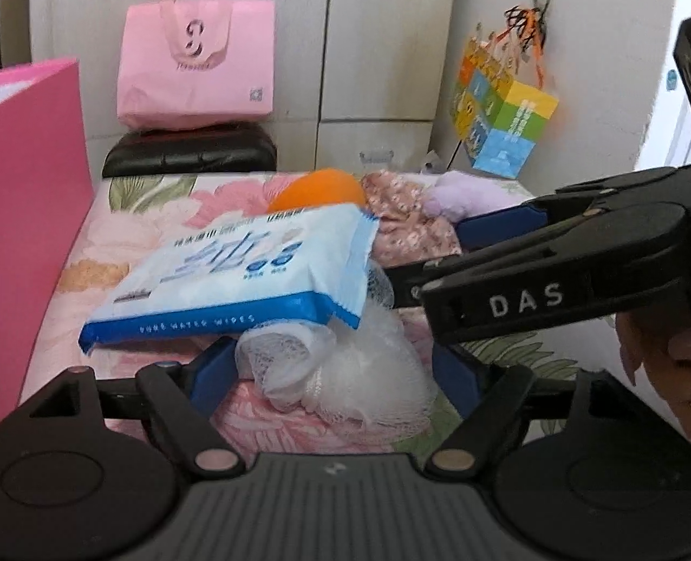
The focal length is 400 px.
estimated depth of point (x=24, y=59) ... 63.6 cm
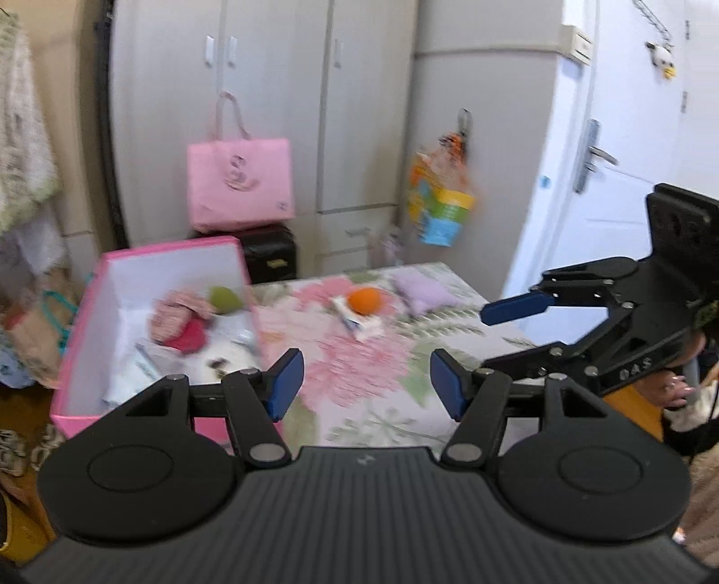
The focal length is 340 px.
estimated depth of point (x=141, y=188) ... 86.2 cm
